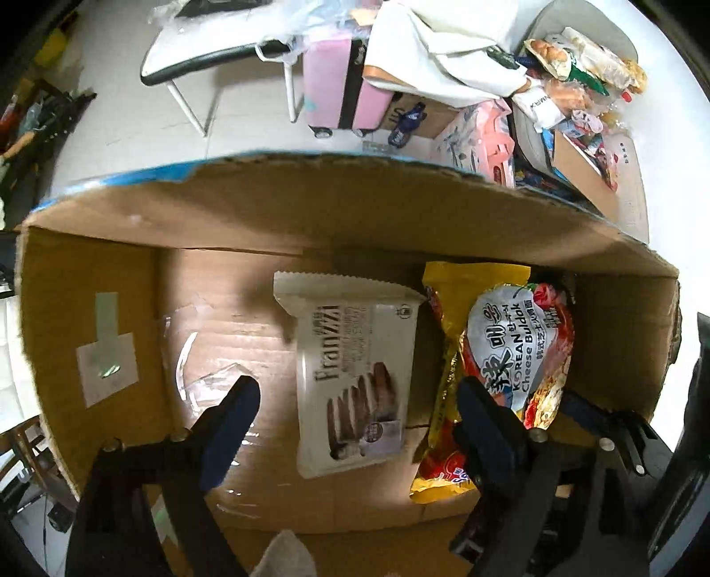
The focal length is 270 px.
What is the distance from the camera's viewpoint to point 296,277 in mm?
122

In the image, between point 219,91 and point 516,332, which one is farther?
point 219,91

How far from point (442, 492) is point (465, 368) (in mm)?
100

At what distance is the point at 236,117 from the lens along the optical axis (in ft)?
2.344

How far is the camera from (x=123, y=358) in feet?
0.333

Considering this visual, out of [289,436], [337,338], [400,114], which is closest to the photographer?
[337,338]

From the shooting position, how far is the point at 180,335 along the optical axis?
140mm

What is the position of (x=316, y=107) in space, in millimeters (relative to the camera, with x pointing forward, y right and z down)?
(581, -96, -507)

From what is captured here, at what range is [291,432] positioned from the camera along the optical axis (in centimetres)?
15.7

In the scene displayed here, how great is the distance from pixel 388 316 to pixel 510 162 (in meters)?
0.635

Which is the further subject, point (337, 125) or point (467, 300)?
point (337, 125)

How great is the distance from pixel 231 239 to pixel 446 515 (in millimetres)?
277

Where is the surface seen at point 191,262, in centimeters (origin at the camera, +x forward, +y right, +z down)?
(13.5, -9.2, -2.2)

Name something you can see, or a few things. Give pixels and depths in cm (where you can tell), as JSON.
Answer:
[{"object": "white folding table", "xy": [200, 58]}, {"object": "pink suitcase", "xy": [342, 89], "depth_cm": 50.1}, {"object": "cardboard box", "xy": [289, 213]}, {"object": "white Franzzi biscuit pack", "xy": [355, 377], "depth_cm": 12.8}, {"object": "box floor", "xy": [200, 369], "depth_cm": 14.4}]

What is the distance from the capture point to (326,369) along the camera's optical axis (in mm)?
125

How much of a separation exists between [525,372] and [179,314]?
204mm

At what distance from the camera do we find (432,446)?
147mm

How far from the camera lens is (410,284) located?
0.151 meters
